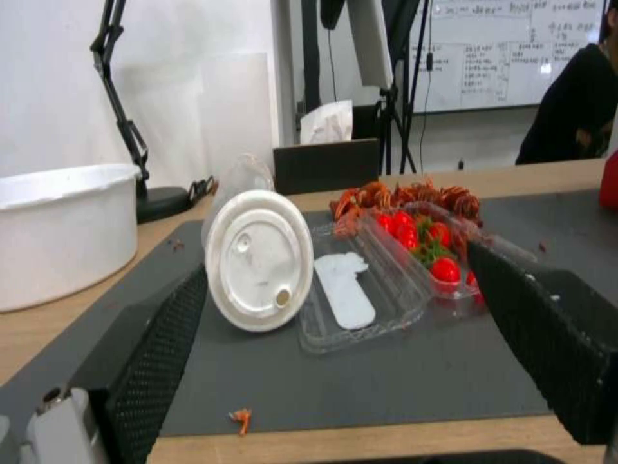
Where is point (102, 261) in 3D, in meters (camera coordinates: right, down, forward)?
(-0.275, 0.027, 0.414)

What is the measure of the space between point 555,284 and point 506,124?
3196mm

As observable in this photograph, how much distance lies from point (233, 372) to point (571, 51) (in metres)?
3.110

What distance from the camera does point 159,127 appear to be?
2.381ft

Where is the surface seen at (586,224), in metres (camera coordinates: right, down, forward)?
(0.375, -0.010, 0.415)

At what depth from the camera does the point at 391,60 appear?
1.219 metres

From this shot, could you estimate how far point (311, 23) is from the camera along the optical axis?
0.838m

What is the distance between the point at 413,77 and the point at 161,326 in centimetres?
246.7

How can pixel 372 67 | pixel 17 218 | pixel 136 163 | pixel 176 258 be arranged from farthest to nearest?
1. pixel 372 67
2. pixel 136 163
3. pixel 176 258
4. pixel 17 218

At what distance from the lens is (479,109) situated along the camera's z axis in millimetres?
2451

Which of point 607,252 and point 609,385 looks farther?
point 607,252

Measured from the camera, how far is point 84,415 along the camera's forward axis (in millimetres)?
65

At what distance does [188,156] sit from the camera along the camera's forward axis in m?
0.742

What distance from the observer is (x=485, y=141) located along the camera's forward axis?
2.758 meters

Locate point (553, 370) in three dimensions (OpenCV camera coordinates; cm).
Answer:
(6.4, 2.7, 8.0)

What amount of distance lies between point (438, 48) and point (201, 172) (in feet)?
7.204

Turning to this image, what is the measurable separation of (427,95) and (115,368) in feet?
8.702

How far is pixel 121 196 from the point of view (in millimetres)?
407

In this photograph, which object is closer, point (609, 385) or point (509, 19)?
point (609, 385)

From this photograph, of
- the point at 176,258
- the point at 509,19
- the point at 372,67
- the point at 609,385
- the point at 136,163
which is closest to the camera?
the point at 609,385

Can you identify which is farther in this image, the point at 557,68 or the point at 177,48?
the point at 557,68

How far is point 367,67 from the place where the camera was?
4.639 ft

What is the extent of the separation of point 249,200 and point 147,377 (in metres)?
0.185
